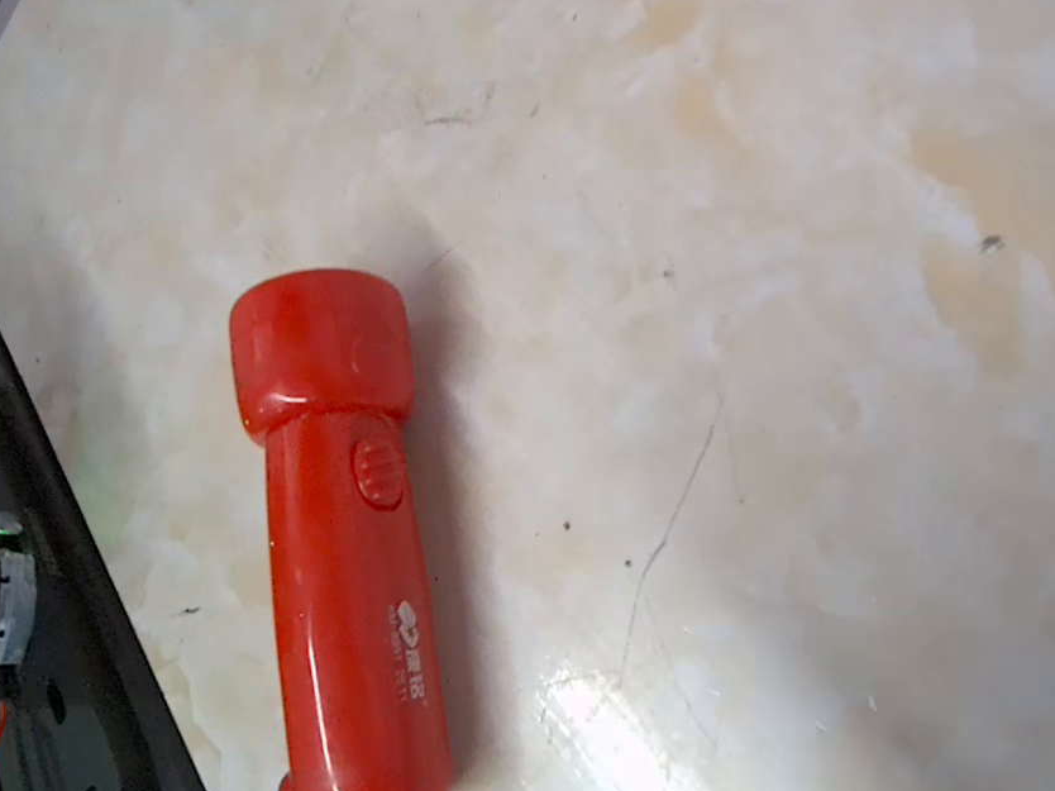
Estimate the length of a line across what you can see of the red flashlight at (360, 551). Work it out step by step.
Actual size ≈ 3.5 cm
Edges: (272, 561), (420, 545)
Apparent size = √((420 − 272)² + (561 − 545)²) = 149 px
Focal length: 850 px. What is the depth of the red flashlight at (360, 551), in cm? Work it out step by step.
Distance from the camera = focal length × actual size ÷ apparent size = 850 × 3.5 ÷ 149 = 20.0 cm
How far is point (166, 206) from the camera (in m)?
0.328
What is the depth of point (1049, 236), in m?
0.162
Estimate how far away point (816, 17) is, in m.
0.196
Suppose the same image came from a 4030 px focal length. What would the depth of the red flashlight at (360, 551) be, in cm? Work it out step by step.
Distance from the camera = focal length × actual size ÷ apparent size = 4030 × 3.5 ÷ 149 = 94.7 cm
